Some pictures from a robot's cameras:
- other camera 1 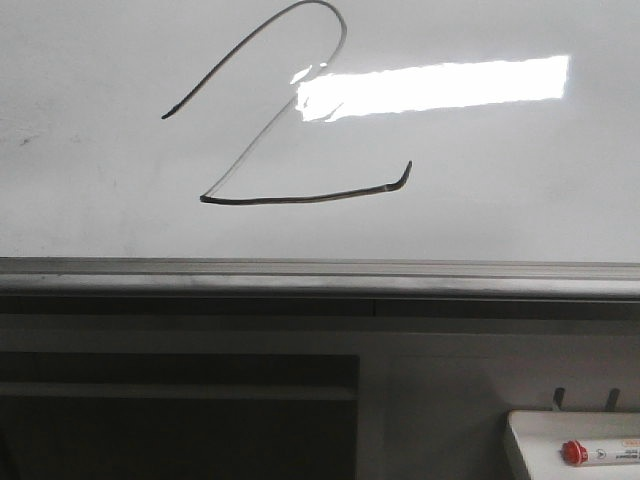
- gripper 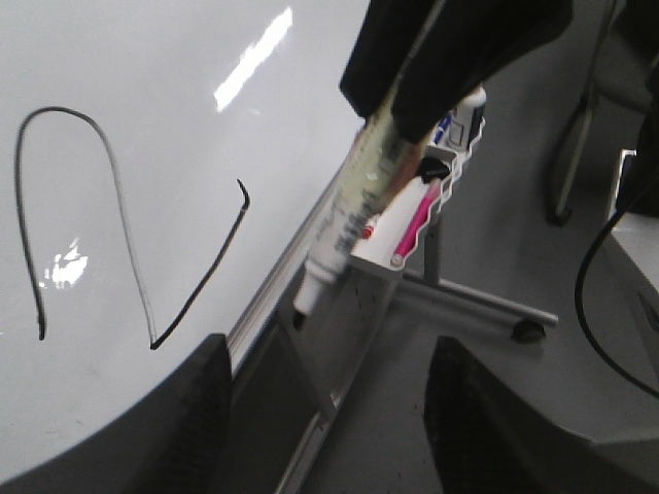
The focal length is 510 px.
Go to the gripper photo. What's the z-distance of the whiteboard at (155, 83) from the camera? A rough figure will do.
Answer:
350 mm
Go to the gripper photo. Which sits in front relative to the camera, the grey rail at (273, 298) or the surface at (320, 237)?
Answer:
The surface at (320, 237)
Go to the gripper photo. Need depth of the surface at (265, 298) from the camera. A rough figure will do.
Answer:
365 mm
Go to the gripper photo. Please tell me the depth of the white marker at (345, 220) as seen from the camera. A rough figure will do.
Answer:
183 mm
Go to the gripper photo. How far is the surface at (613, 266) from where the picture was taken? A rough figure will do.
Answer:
486 mm
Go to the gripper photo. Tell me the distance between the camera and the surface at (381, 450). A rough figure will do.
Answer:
1083 mm
